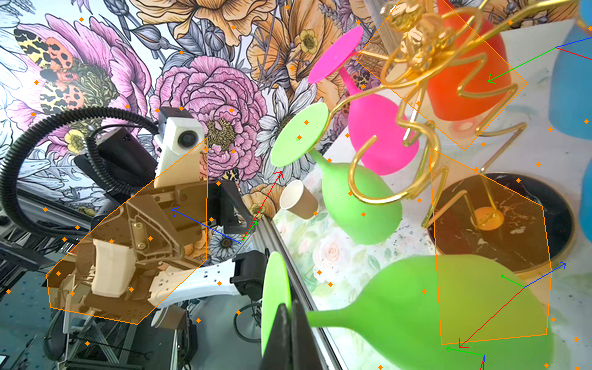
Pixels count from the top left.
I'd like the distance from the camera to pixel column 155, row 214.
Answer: 0.193 m.
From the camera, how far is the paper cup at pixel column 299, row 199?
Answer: 0.536 m.
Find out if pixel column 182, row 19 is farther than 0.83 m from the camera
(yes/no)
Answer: No.
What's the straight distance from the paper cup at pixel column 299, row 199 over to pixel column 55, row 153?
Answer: 0.627 m.
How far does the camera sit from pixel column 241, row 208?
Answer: 0.236 m.
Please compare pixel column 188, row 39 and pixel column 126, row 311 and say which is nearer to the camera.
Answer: Pixel column 126, row 311.
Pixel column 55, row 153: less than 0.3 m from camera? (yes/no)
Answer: No.
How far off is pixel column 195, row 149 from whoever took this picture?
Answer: 0.231 m.
